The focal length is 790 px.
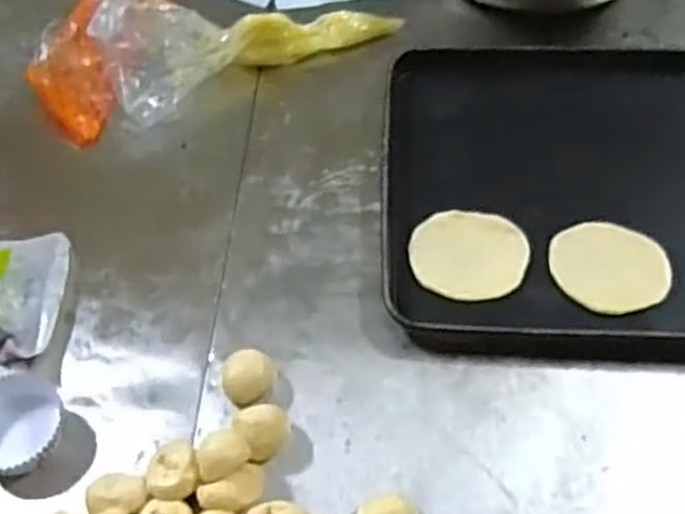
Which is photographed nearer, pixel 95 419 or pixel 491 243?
pixel 95 419

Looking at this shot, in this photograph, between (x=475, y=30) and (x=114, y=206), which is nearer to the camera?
(x=114, y=206)

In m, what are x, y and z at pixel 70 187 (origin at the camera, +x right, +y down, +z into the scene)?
(-0.297, -0.076, 0.861)

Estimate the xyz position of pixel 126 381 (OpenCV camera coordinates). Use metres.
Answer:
(-0.195, 0.113, 0.717)

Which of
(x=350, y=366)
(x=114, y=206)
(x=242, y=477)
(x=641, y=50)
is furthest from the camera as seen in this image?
(x=641, y=50)

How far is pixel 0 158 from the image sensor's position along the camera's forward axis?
0.890 meters

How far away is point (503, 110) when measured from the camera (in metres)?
0.949

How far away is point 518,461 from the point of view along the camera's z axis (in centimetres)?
66.7

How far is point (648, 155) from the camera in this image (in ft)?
2.919

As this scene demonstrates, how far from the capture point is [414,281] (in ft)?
2.569

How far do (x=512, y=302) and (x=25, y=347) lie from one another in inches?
18.04

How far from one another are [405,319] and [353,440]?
12.6cm

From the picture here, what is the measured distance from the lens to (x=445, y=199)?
0.884 metres

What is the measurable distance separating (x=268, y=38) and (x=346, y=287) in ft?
1.150

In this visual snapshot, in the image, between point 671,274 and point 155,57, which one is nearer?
point 671,274

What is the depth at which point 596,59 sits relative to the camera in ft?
3.112

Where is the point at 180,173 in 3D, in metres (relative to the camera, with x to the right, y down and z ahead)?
(-0.177, -0.091, 0.864)

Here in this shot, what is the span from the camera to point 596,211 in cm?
85.4

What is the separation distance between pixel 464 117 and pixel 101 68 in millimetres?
433

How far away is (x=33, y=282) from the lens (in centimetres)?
75.4

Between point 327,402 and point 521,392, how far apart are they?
0.567 feet

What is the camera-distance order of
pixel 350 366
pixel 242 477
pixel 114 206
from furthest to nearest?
pixel 114 206
pixel 350 366
pixel 242 477

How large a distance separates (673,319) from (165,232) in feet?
1.659
